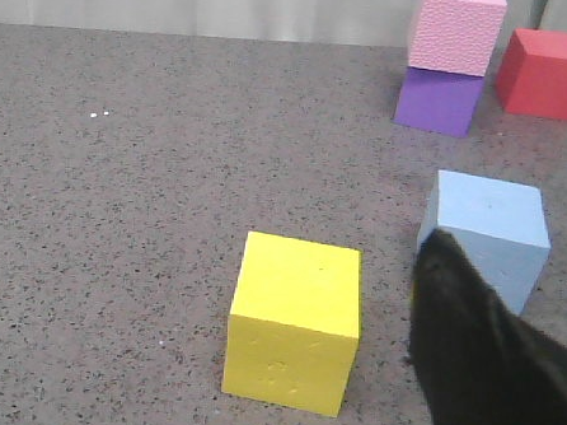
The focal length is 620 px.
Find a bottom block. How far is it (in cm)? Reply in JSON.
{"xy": [437, 99], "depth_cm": 53.1}
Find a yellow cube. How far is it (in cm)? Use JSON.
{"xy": [293, 331], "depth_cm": 28.9}
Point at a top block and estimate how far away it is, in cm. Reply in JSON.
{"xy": [459, 10], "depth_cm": 48.0}
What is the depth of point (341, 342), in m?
0.286
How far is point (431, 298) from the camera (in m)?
0.096
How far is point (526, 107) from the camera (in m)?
0.572
